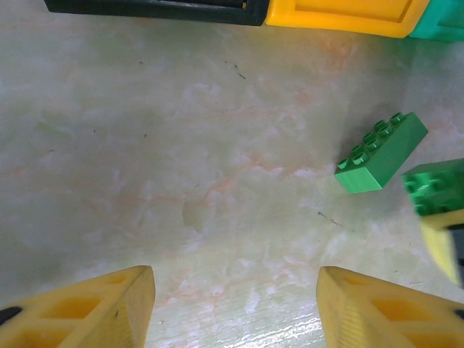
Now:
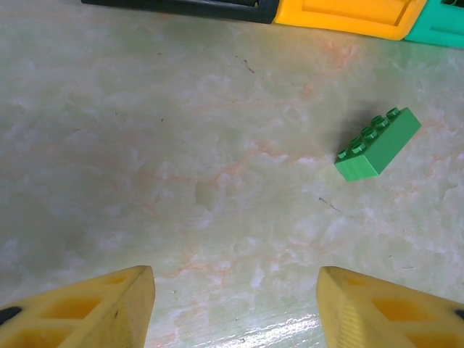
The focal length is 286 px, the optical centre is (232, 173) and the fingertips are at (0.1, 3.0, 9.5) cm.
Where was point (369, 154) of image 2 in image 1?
[372, 165]
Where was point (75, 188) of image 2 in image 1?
[50, 215]
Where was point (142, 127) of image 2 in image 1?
[123, 145]
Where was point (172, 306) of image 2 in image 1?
[160, 337]
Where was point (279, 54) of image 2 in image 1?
[272, 58]
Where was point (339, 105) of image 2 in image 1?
[339, 110]
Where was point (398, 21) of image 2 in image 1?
[401, 17]
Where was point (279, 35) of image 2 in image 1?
[272, 37]
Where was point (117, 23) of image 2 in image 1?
[92, 31]
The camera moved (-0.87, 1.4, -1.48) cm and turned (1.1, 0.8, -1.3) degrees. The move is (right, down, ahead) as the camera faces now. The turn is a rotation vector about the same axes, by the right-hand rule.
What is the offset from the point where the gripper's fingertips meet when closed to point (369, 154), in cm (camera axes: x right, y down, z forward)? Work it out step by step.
Match in image 1: (372, 165)
Lens distortion: small
With the camera's turn undone = (372, 165) rotated by (-1.1, -0.8, 1.3) degrees = (367, 174)
Disparity in y = 174 - 154 = 20 px
Pixels from centre = 174 - 173 = 1 px
Depth = (focal length * move down - pixels from centre * move ahead) / disparity = (286 * 1.4 - 1 * (-1.48)) / 20 = (400.4 - (-1.48)) / 20 = 401.88 / 20 = 20.1 cm
Right of the camera ~ 9.8 cm
Down from the camera ~ -1.4 cm
Offset = (right, down, depth) - fingertips = (9.8, -1.4, 20.1) - (0.1, 3.0, 9.5) = (9.7, -4.4, 10.6) cm
Between the fingers? no
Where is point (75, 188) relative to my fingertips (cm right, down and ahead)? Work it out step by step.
Match in image 1: (50, 215)
Lens distortion: small
With the camera's turn undone = (50, 215) rotated by (-1.1, -0.8, 1.3) degrees = (43, 217)
Disparity in x = 43 - 75 = -32 px
Pixels from centre = 43 - 232 = -189 px
Depth = (focal length * move right - pixels from centre * move ahead) / disparity = (286 * (-0.87) - (-189) * (-1.48)) / (-32) = (-248.82 - 279.72) / (-32) = -528.54 / (-32) = 16.5 cm
Right of the camera = (x - centre x) * depth / focal length = (75 - 232) * 16.5 / 286 = -9.1 cm
Down from the camera = (y - centre y) * depth / focal length = (188 - 173) * 16.5 / 286 = 0.9 cm
Offset = (right, down, depth) - fingertips = (-9.1, 0.9, 16.5) - (0.1, 3.0, 9.5) = (-9.2, -2.1, 7.0) cm
Between the fingers? no
